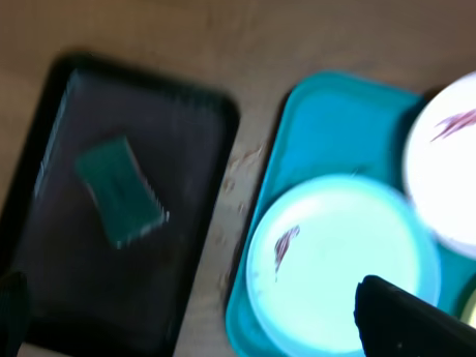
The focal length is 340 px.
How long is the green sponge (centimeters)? Approx. 10.4 cm.
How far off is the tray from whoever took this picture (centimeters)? Approx. 34.9 cm.
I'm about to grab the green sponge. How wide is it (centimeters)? Approx. 5.7 cm.
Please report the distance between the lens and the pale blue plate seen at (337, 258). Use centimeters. Approx. 33.8 cm.
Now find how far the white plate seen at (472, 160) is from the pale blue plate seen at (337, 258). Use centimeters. Approx. 17.1 cm.
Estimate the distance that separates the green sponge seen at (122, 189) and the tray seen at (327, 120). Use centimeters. Approx. 22.3 cm.
